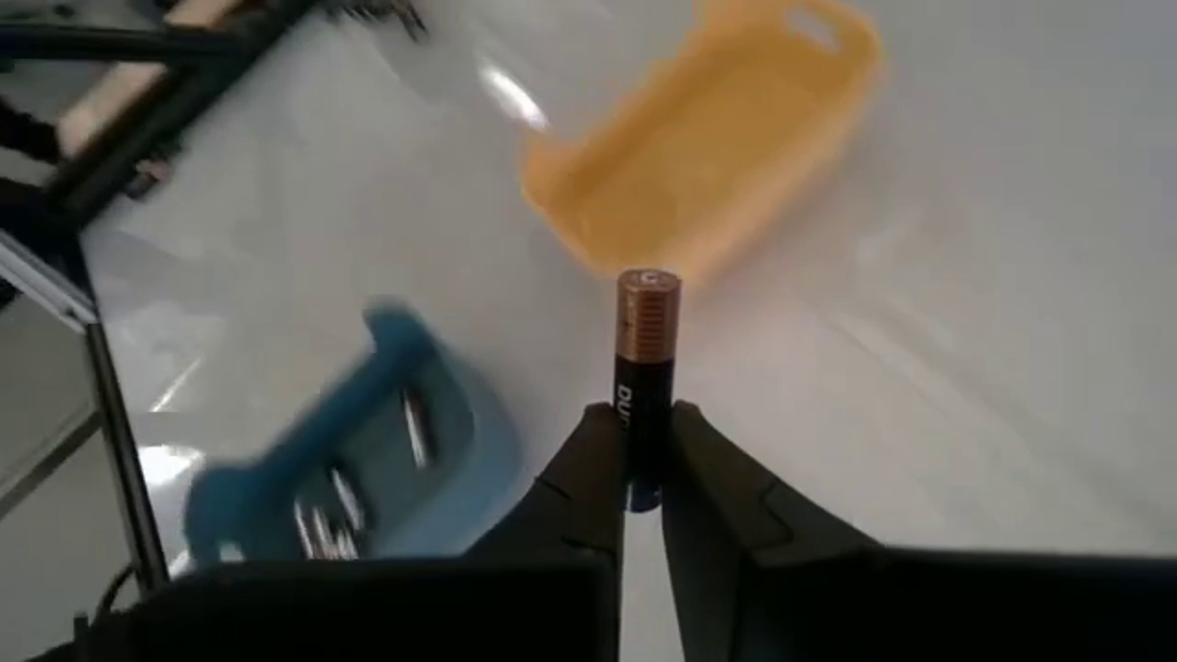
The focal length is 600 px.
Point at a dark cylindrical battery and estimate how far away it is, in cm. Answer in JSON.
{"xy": [648, 285], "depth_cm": 9.4}
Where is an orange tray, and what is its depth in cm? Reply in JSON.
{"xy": [659, 194], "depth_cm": 31.8}
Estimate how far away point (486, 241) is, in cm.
35.7
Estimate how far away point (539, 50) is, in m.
0.40
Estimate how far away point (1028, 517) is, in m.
0.22
